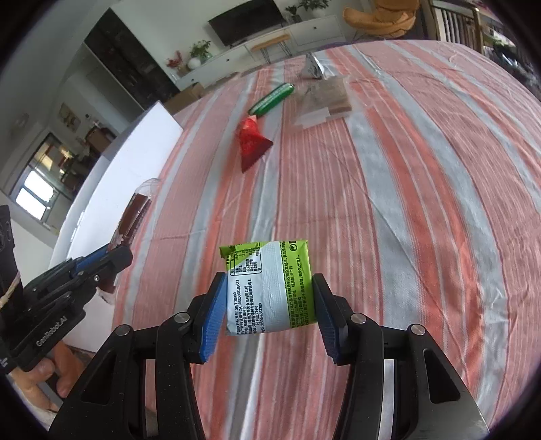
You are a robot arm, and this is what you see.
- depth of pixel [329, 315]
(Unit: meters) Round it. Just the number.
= 0.08
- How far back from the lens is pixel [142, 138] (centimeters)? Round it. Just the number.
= 32
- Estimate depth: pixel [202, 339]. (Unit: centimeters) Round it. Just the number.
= 7
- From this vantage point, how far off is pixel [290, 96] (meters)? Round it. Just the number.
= 0.29
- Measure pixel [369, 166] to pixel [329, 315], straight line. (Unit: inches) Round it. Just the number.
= 6
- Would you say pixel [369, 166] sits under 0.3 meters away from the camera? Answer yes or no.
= Yes.
